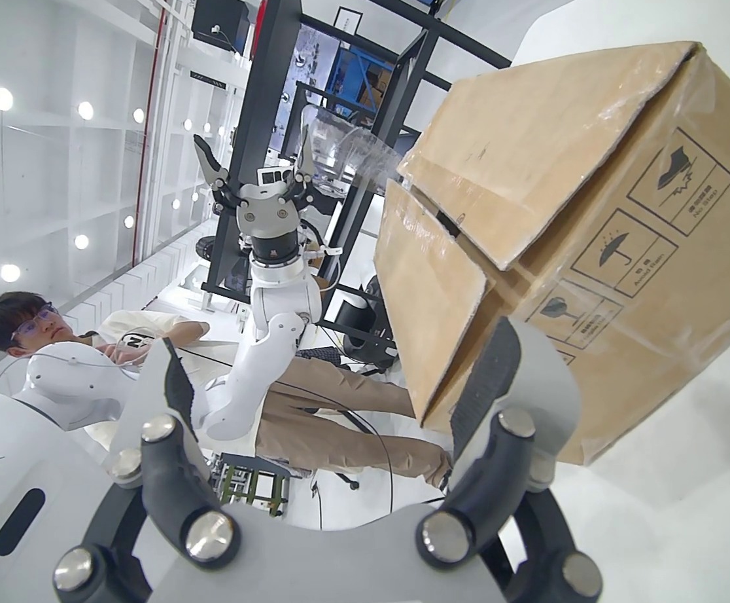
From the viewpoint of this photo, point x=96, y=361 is 47 cm away.
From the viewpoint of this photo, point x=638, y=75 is 14 cm away.
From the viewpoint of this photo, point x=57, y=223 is 368 cm away.
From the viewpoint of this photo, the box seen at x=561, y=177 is 16 cm away.
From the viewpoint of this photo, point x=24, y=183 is 323 cm away.
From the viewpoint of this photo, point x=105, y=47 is 360 cm away.
